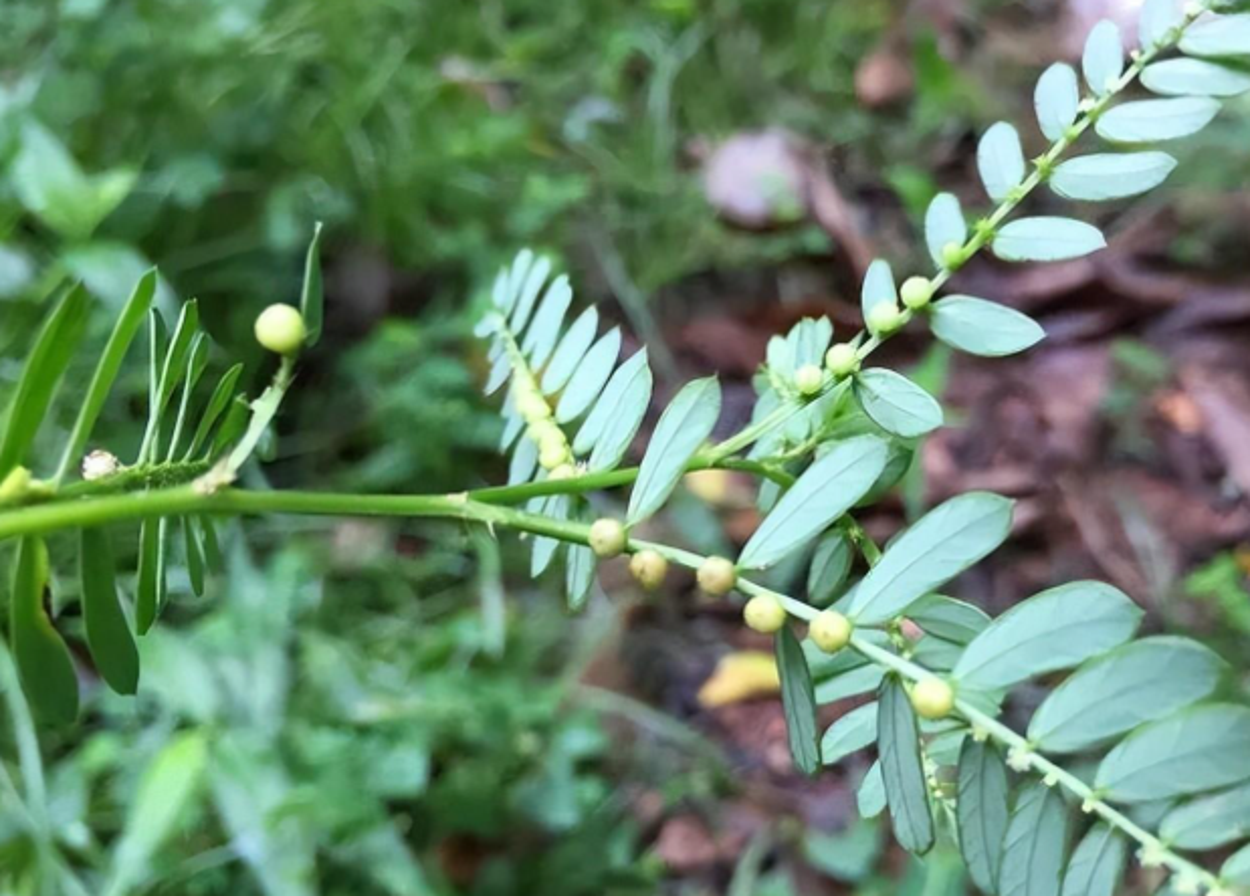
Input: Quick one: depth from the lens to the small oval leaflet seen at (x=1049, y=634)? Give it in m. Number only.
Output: 0.127
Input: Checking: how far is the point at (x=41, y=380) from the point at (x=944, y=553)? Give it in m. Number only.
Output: 0.067
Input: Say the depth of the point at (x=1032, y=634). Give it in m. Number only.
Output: 0.127
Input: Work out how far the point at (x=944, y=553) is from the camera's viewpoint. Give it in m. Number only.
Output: 0.134
